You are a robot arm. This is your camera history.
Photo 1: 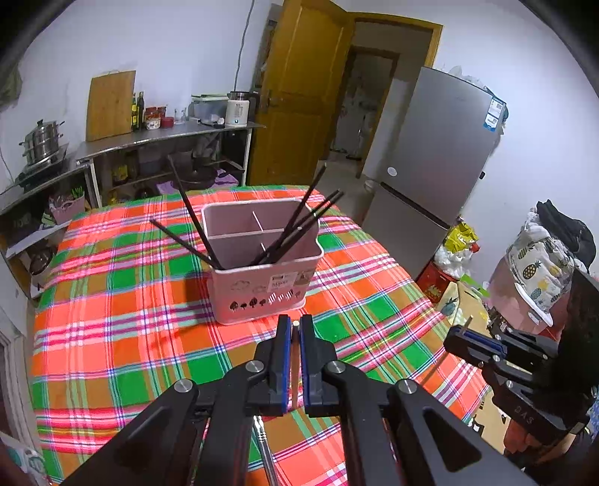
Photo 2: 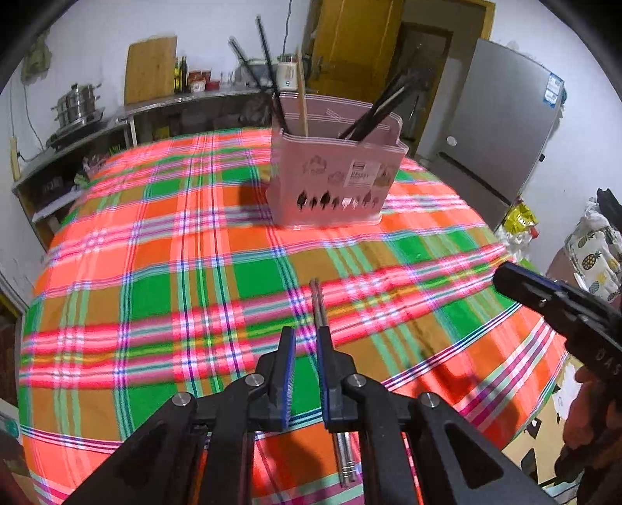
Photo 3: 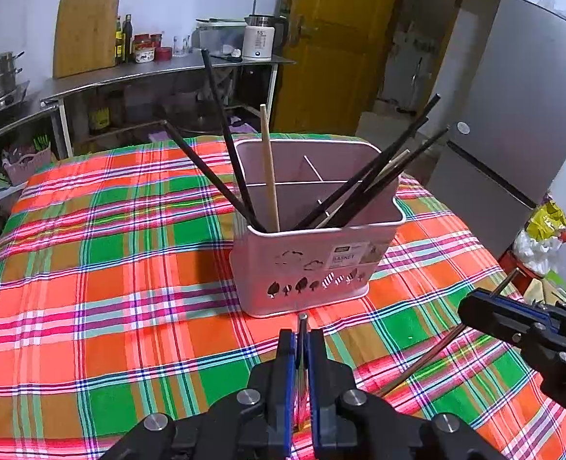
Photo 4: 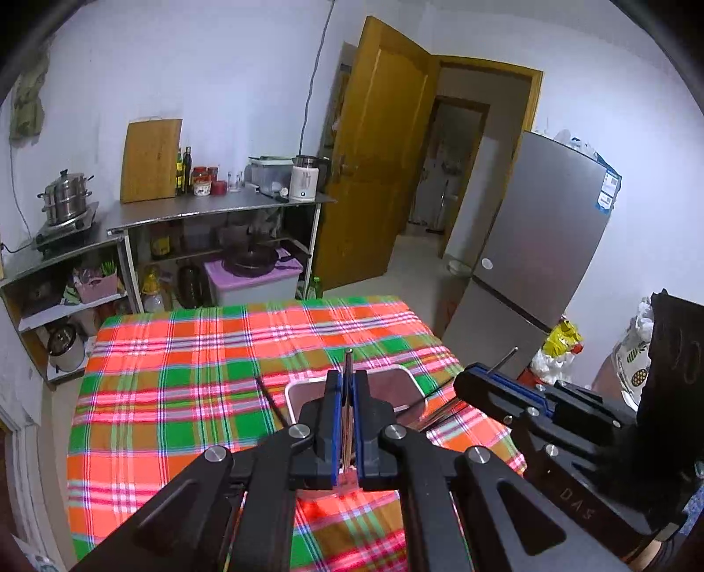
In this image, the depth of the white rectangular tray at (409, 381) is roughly 12.1 inches.
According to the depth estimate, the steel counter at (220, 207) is 41.7 inches from the camera.
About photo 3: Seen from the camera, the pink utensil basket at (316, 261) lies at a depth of 10.2 inches.
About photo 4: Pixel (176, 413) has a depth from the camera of 12.4 inches.
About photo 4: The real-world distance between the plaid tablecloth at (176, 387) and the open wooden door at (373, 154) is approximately 66.7 inches.
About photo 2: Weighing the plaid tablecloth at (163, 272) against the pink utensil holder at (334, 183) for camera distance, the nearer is the plaid tablecloth.
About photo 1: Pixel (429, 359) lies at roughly 12.7 inches from the camera.
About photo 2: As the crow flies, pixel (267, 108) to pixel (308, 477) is 73.9 inches.
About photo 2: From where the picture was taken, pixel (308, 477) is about 4.6 inches away.
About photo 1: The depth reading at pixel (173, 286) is 12.9 inches.
